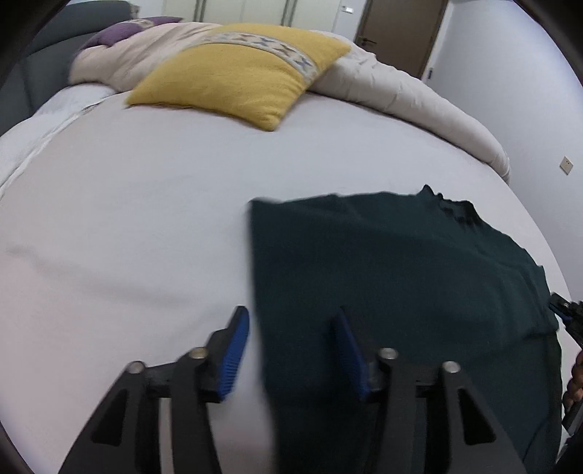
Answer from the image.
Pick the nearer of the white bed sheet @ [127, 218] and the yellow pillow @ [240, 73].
the white bed sheet
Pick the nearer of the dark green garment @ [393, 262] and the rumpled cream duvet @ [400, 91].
the dark green garment
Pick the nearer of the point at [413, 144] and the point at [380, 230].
the point at [380, 230]
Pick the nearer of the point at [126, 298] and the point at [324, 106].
the point at [126, 298]
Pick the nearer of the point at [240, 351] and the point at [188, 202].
the point at [240, 351]
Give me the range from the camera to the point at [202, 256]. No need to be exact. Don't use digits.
one hundred forty-seven millimetres
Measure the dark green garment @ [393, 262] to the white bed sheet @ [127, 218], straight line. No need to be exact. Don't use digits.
two hundred twenty-one millimetres
